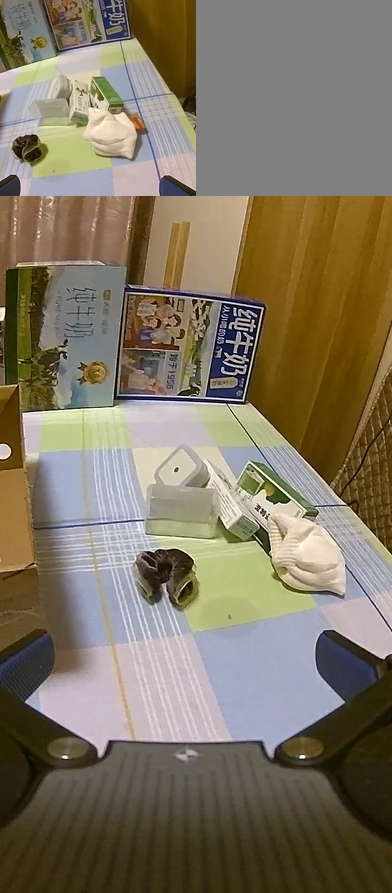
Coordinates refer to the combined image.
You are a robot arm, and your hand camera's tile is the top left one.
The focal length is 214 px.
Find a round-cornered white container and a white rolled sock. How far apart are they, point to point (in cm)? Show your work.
Round-cornered white container: pixel (60, 87), depth ≈ 47.6 cm
White rolled sock: pixel (110, 136), depth ≈ 35.1 cm
Offset in the image plane ≈ 14.6 cm
Depth offset = 47.6 − 35.1 = 12.5 cm
Total distance = √(offset in the image plane² + depth offset²) = √(14.6² + 12.5²) = 19.2 cm
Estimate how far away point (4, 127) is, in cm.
50.7
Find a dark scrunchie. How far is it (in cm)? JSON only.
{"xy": [30, 150], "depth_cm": 38.0}
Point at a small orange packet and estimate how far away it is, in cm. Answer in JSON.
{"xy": [138, 123], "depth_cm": 39.3}
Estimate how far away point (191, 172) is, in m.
0.310
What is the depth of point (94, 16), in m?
0.669
